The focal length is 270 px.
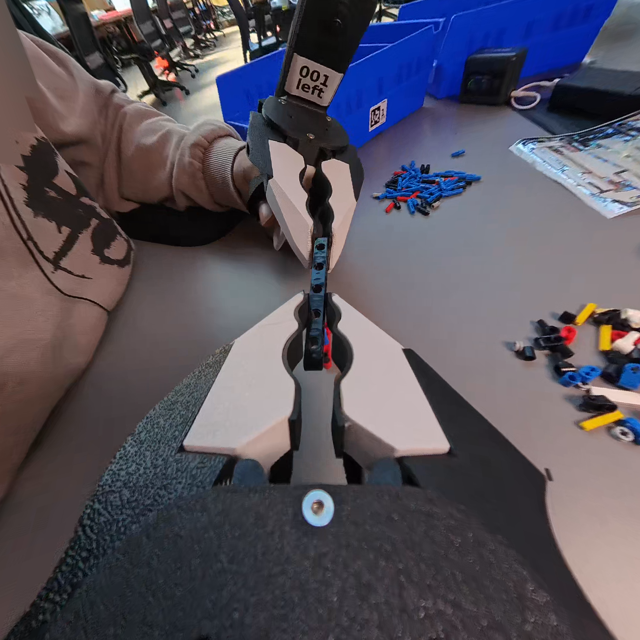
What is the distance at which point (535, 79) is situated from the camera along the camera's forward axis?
0.464 metres

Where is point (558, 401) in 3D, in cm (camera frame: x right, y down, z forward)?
(14.9, 5.1, 16.7)

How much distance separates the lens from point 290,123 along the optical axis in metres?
0.204

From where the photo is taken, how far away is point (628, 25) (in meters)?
2.597

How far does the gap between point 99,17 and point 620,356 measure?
503.4cm

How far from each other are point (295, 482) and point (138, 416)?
13.4cm

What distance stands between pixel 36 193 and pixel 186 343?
0.562ft

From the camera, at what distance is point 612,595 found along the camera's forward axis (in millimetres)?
119

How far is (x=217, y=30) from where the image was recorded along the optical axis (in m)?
4.892

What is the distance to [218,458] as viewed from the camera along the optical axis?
6.2 centimetres

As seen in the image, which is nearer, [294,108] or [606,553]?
[606,553]

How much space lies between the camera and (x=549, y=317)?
0.201m

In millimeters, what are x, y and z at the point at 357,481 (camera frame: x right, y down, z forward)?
(22, 95, 159)

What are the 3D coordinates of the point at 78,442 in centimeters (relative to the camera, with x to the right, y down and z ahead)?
(-18.0, 9.2, 20.0)

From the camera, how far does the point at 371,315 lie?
228 millimetres

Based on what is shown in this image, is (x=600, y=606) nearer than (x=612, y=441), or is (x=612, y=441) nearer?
(x=600, y=606)

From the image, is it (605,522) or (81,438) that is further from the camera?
(81,438)

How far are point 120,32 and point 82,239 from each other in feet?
16.923

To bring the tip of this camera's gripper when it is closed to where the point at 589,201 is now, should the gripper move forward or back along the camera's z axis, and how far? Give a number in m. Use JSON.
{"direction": "forward", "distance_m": 0.113}

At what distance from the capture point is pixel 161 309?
0.273 m

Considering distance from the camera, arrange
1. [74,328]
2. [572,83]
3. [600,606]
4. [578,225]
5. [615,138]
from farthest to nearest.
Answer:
[572,83]
[615,138]
[578,225]
[74,328]
[600,606]

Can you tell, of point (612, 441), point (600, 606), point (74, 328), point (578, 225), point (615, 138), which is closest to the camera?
point (600, 606)

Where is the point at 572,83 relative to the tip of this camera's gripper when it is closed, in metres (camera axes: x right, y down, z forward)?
(0.343, -0.306, 0.212)

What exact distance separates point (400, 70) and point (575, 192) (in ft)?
0.952

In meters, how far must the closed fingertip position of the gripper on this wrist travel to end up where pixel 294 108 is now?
0.169

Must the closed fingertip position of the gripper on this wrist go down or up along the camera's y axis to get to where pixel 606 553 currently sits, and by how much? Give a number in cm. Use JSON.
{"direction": "down", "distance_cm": 12.4}

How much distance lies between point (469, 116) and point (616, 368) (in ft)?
1.432
